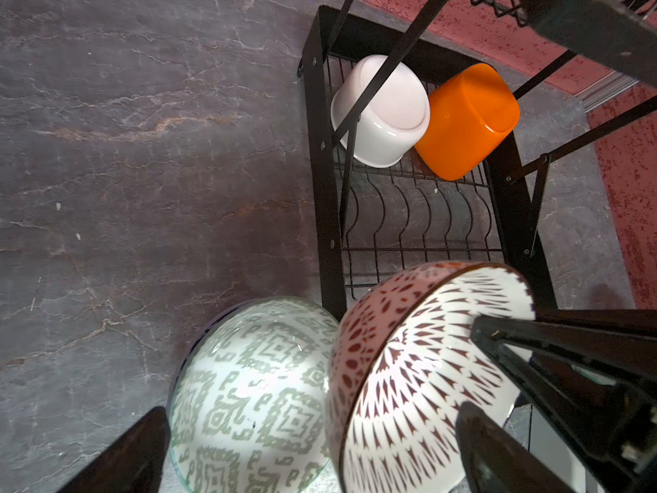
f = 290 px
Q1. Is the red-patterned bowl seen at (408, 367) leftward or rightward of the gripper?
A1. Right.

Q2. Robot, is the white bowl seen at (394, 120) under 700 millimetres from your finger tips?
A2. Yes.

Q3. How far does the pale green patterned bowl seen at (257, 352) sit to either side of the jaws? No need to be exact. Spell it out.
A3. Left by thirty millimetres.

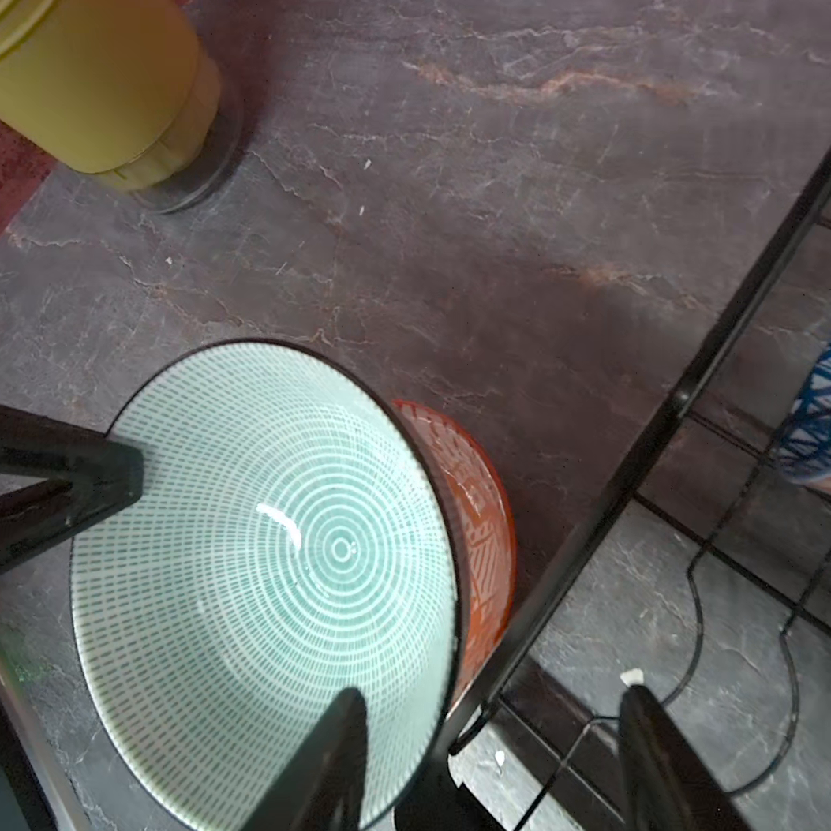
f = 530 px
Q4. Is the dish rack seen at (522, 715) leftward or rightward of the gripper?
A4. Right.

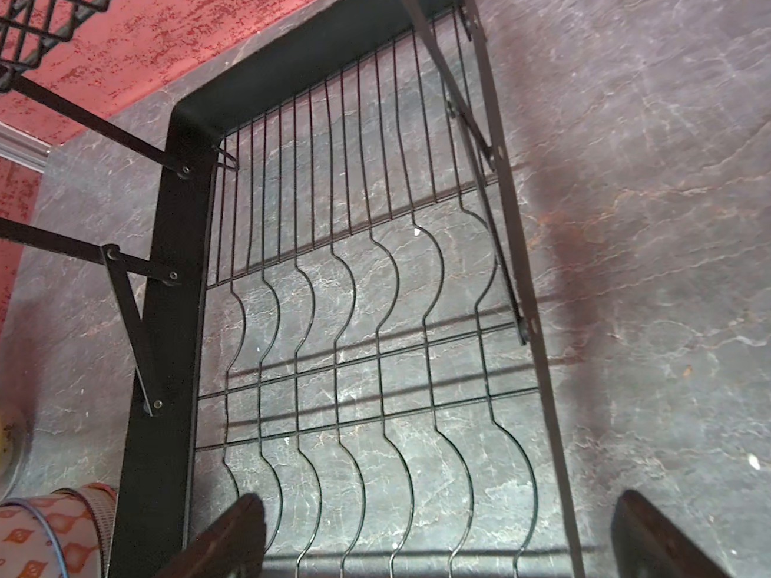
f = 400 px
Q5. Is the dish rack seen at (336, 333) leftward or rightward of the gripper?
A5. Left.

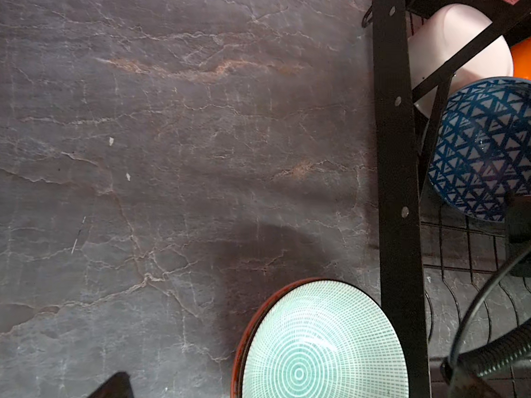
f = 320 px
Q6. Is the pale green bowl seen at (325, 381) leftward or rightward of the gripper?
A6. Right.

